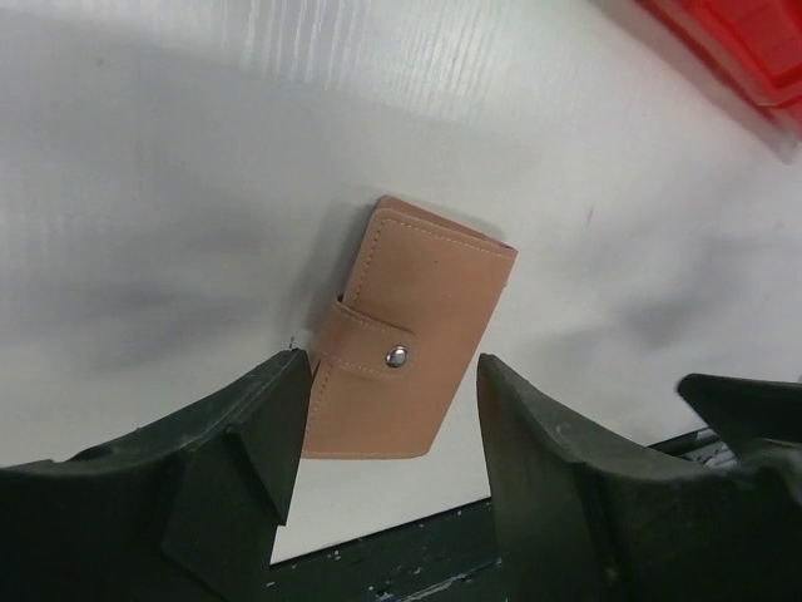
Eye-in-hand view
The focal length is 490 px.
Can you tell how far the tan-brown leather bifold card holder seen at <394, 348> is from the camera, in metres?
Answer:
0.193
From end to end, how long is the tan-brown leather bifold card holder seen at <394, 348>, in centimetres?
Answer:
10.6
